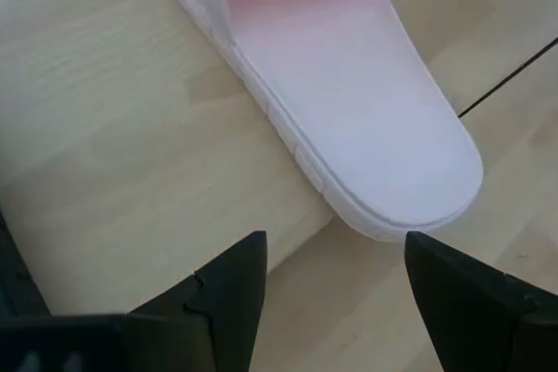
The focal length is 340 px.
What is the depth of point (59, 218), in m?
0.145
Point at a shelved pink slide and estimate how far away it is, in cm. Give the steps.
Location: (320, 53)
Edges: (281, 136), (410, 42)
Size in the image = sqrt((410 - 281)^2 + (136 - 42)^2) = 160 px
Actual size ≈ 8.4 cm
Depth = focal length * actual size / size in the image = 340 * 8.4 / 160 = 17.9 cm
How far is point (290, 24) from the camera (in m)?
0.164
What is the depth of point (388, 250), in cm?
22.4
